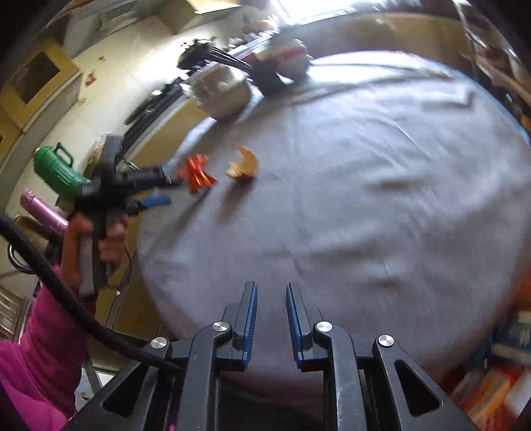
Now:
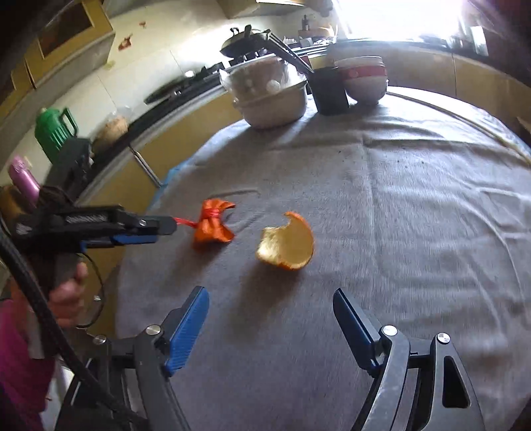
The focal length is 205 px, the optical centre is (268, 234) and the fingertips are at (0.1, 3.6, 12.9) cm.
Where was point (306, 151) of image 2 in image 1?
[253, 121]
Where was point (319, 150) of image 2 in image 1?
[262, 118]
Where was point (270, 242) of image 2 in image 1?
[233, 168]
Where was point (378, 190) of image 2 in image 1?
[298, 127]
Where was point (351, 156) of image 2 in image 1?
[282, 115]
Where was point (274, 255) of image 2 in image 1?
[237, 172]
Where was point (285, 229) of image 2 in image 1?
[240, 159]
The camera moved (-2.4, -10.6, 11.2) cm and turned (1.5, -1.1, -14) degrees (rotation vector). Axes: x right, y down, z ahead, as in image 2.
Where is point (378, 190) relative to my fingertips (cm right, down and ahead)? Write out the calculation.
Same point in image 1: (298, 127)
Lens distortion: too large to triangulate
Depth by eye: about 19.4 cm
Right of the camera: about 11.7 cm
Down from the camera: about -4.7 cm
Offset = (right, down, depth) - fingertips = (11.7, -4.7, 19.4) - (0.1, 3.6, 12.9) = (11.6, -8.3, 6.5) cm
Between the fingers? no
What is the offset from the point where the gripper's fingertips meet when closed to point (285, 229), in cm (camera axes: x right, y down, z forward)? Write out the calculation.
Same point in image 1: (240, 159)
Lens distortion: too large to triangulate
Depth by eye: about 17.6 cm
Right of the camera = (x - centre x) * depth / focal length = (285 - 268) * 17.6 / 205 = 1.5 cm
Down from the camera = (y - centre y) * depth / focal length = (229 - 234) * 17.6 / 205 = -0.4 cm
Offset = (right, down, depth) - fingertips = (1.5, -0.4, 17.6) - (0.1, 3.6, 12.9) = (1.4, -4.0, 4.7) cm
Between the fingers? no
